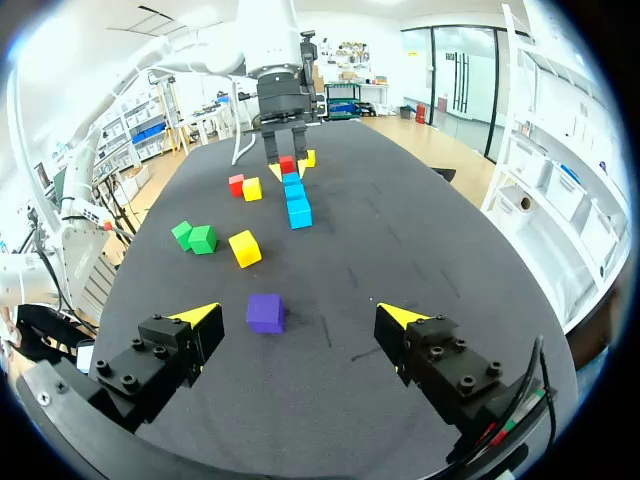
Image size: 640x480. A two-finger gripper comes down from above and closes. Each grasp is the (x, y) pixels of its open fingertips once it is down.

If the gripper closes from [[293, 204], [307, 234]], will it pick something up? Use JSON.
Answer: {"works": true}

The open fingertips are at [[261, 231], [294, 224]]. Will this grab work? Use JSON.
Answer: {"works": false, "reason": "finger_hits_object"}

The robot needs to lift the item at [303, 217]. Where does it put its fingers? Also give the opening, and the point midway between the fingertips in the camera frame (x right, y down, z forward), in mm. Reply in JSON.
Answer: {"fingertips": [[282, 221], [316, 214]], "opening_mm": 51, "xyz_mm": [-9, -21, 312]}

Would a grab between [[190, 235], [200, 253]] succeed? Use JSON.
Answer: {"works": false, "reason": "too_narrow"}

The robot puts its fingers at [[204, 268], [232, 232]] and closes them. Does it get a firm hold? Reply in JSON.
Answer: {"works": false, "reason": "slips"}

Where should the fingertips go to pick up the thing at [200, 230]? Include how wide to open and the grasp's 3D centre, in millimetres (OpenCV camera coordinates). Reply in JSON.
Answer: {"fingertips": [[175, 253], [221, 229]], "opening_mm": 83, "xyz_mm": [-165, 14, 294]}

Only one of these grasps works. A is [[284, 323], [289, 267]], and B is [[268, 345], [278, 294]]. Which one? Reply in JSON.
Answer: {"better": "B", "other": "finger_hits_object"}

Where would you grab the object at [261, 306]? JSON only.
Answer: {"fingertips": [[245, 317], [295, 318]]}

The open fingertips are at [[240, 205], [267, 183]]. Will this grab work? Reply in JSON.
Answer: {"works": true}

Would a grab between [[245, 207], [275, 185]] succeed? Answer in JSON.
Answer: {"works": false, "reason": "slips"}

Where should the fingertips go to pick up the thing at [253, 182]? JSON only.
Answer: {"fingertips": [[235, 203], [264, 182]]}

